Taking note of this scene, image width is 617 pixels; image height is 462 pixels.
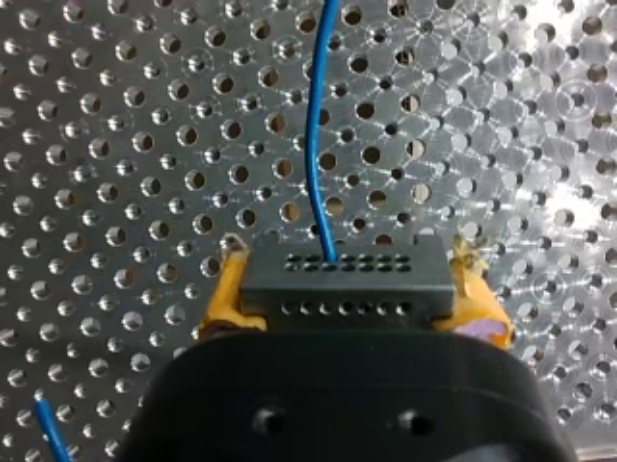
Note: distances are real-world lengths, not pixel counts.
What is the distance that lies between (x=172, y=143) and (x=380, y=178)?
95 mm

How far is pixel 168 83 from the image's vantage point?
264mm

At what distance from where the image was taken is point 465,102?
254 millimetres

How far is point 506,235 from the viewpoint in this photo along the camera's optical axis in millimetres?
255

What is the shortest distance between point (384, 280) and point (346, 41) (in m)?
0.172

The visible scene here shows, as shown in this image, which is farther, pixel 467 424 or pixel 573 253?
pixel 573 253

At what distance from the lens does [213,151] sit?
26.7 cm

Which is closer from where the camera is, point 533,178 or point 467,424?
point 467,424

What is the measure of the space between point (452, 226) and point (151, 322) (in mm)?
146

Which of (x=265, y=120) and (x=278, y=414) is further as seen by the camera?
(x=265, y=120)

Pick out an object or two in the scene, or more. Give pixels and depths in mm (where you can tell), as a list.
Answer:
- black connector [344, 276]: 114 mm
- blue cable [313, 135]

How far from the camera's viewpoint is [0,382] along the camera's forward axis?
0.933 feet

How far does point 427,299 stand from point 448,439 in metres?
0.043

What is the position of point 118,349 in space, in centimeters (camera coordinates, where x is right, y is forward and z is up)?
(-8.9, 27.7, -5.6)

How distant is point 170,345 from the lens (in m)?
0.275

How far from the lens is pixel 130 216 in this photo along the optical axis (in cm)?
27.1

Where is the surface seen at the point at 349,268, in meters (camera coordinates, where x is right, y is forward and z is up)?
(0.008, 0.117, -0.008)

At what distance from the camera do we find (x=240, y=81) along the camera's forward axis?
0.857 ft
